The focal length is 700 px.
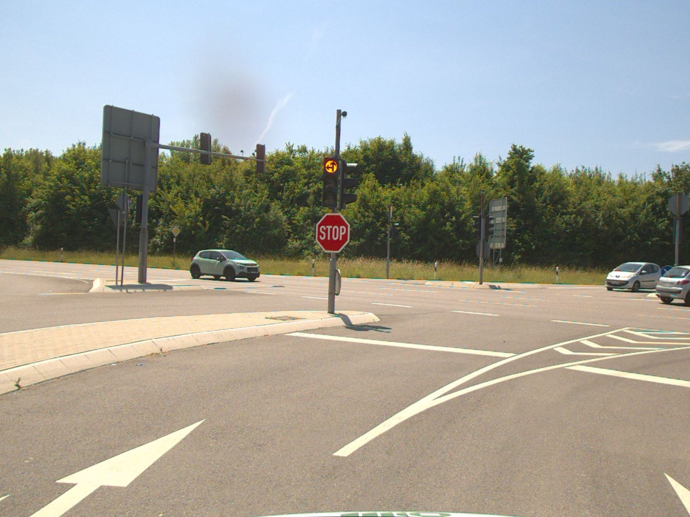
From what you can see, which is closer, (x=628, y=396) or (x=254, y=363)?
(x=628, y=396)

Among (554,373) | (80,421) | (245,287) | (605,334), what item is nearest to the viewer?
(80,421)

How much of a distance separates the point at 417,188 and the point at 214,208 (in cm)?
1950

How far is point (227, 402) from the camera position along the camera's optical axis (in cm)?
721

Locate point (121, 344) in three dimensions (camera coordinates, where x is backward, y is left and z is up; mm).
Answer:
(-10113, 3225, -1184)

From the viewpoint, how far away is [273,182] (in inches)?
2621

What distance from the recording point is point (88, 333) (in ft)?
37.5

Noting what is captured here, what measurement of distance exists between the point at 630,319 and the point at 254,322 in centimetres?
1113

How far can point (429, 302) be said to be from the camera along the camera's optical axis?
2390 centimetres

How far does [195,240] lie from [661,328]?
4989 cm

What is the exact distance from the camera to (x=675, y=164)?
62.0 m

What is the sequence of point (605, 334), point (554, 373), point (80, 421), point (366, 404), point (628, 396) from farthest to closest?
point (605, 334) > point (554, 373) > point (628, 396) > point (366, 404) > point (80, 421)

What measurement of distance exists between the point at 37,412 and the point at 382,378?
399cm

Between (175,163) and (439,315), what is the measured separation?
5404 cm

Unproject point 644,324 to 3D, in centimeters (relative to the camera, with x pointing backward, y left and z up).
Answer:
(-1792, -776, -164)

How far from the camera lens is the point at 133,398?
730 centimetres

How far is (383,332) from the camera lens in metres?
14.1

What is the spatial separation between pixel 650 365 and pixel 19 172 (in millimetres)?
68591

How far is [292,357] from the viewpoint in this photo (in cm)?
1037

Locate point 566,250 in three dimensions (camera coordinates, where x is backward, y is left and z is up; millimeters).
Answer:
(-61180, -19632, 693)

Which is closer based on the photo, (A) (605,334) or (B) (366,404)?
(B) (366,404)

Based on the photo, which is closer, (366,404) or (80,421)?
(80,421)

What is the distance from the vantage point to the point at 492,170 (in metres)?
67.2
